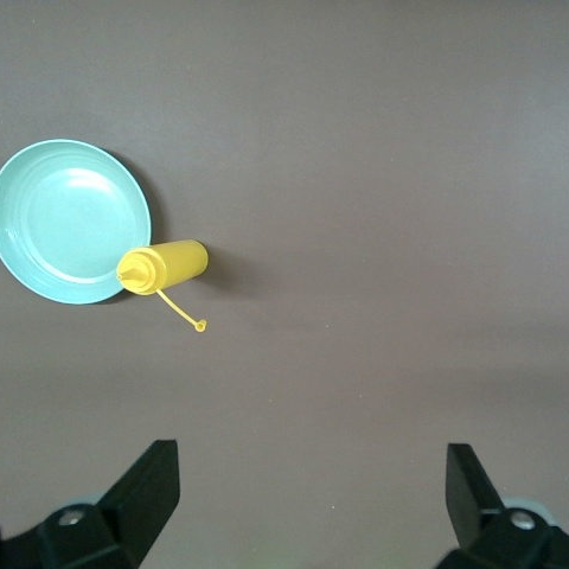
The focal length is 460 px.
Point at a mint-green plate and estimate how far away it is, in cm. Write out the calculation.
Position in the image: (66, 219)
Edges: (26, 286), (107, 153)
Apparent size = sqrt((107 - 26)**2 + (286 - 153)**2) = 156 px
Physical size ~ 19.9 cm
Depth = focal length * physical size / apparent size = 460 * 19.9 / 156 = 58.7 cm
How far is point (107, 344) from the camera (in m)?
0.605
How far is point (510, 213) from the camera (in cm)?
56.9
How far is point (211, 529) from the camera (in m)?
0.648
